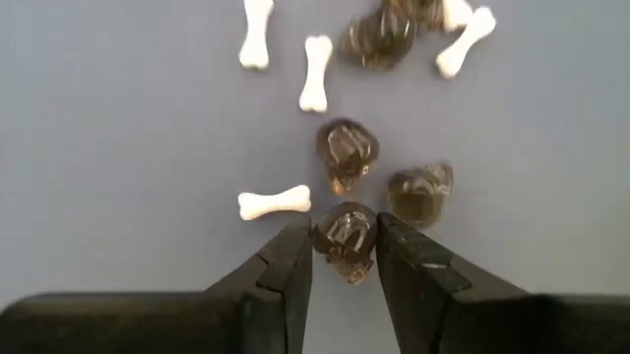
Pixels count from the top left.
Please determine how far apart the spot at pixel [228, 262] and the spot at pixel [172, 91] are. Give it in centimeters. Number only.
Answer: 6.2
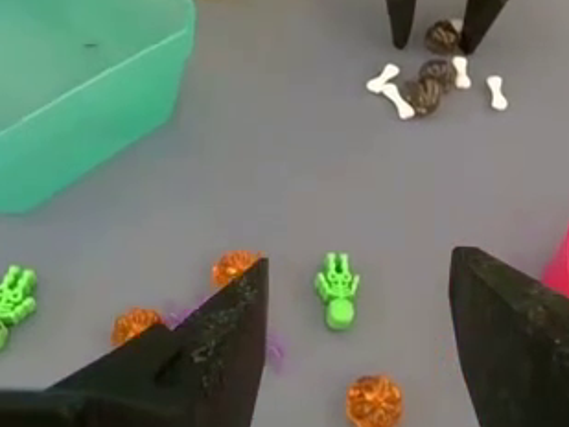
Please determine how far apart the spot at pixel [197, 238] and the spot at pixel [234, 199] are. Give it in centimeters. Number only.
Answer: 2.8
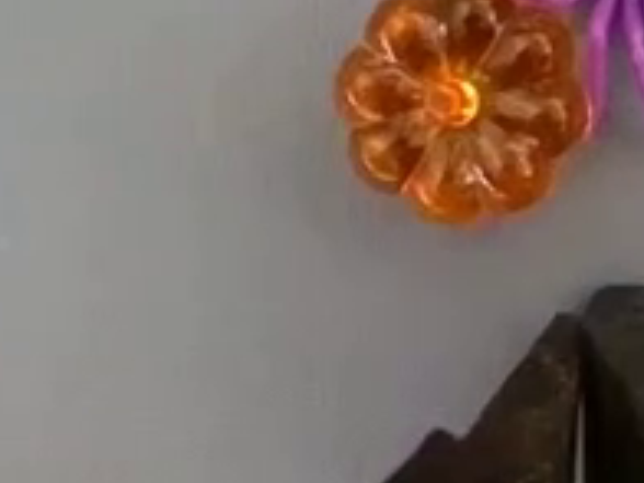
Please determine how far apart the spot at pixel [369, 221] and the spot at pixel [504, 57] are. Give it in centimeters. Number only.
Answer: 2.0
